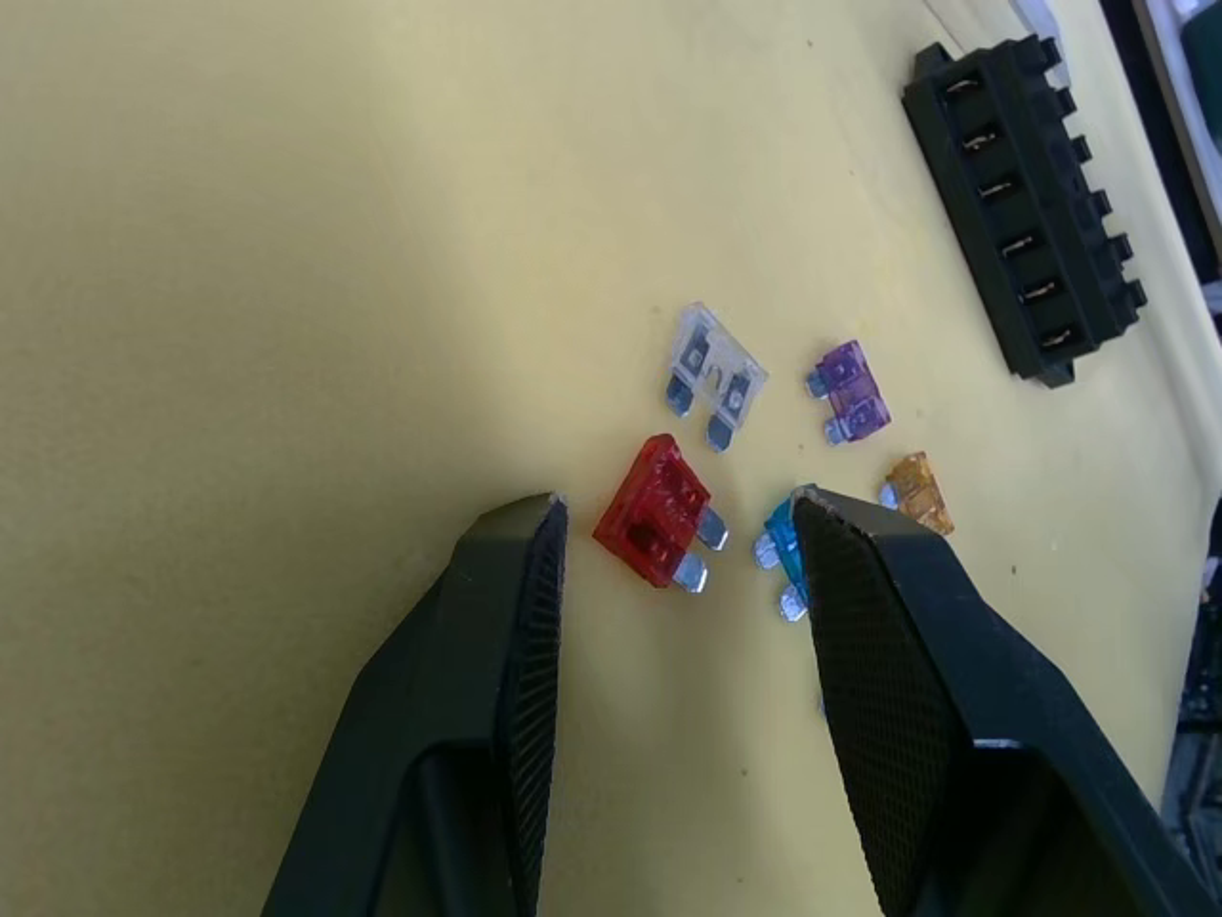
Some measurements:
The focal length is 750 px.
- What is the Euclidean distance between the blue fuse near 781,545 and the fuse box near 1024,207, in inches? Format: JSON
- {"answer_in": 6.1}
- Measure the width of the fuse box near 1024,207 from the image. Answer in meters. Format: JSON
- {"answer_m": 0.043}
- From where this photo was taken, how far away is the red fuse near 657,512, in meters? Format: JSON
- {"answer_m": 0.106}
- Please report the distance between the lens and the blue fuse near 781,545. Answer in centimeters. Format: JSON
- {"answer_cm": 12.5}
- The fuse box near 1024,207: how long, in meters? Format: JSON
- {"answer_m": 0.095}
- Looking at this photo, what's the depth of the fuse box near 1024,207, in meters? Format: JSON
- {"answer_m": 0.214}
